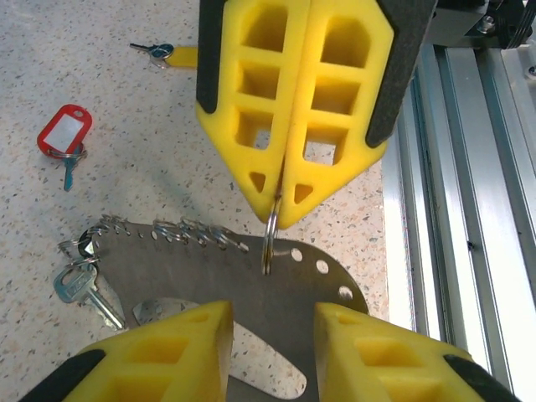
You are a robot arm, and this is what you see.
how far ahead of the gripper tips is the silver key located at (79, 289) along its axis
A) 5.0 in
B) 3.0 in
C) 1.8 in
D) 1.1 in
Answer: B
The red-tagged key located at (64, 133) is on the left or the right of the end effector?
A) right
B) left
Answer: B
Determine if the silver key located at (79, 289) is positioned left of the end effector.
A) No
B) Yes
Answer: B
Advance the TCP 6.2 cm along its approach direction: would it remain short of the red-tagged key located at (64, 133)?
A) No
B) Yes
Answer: B
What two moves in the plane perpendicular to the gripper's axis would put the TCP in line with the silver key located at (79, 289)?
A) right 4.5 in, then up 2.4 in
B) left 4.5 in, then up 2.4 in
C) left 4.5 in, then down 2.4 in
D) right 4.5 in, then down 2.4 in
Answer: C
